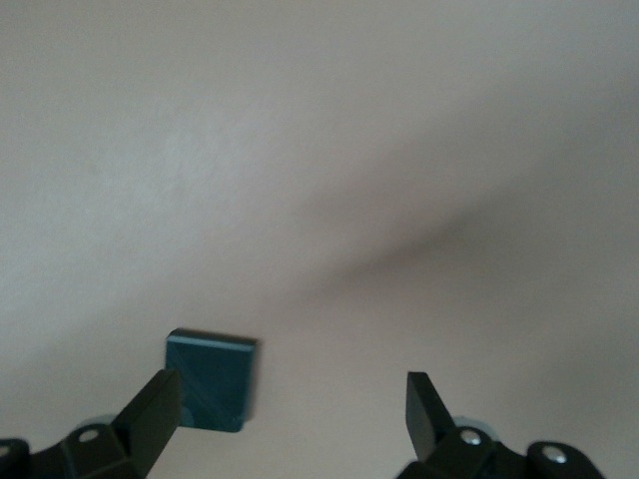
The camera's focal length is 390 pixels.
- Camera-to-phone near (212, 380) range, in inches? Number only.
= 13
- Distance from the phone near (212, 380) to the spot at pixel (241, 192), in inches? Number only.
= 6
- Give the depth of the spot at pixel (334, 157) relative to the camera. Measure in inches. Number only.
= 12
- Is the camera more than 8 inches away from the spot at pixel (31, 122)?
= yes
